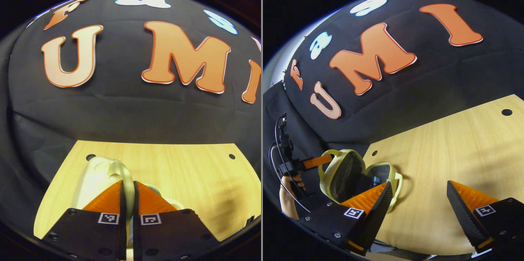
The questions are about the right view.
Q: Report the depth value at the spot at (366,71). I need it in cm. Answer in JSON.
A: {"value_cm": 47.7}
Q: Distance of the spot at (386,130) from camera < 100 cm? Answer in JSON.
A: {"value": true}
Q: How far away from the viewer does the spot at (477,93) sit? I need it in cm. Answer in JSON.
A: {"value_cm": 43.7}
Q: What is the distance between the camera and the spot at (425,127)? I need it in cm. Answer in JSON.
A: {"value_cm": 66.7}
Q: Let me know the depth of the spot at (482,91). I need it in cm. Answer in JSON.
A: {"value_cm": 41.9}
